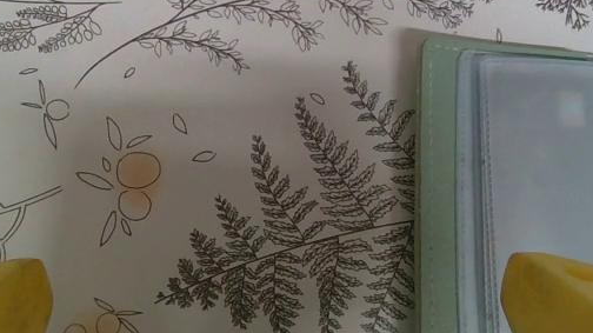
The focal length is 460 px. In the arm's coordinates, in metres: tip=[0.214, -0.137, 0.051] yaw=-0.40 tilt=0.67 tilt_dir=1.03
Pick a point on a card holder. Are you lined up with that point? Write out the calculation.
Card holder: pixel (440, 215)
Spot straight below the gripper: (259, 255)
Error right in the picture ≈ 0.051 m
Error up in the picture ≈ 0.011 m
Picture right, in the arm's axes = (cos(yaw), sin(yaw)) = (cos(-0.40), sin(-0.40)) = (0.921, -0.389)
Picture up, in the arm's axes = (-sin(yaw), cos(yaw)) = (0.389, 0.921)
Move = error right × picture right + error up × picture up = 0.051 × (0.921, -0.389) + 0.011 × (0.389, 0.921) = (0.051, -0.010) m
Goal = tip + move = (0.214, -0.137) + (0.051, -0.010) = (0.265, -0.147) m
Distance to move = √(0.051² + (-0.010)²) = 0.052 m
Lined up (within 0.02 m)? 0.052 ≥ 0.02, so no
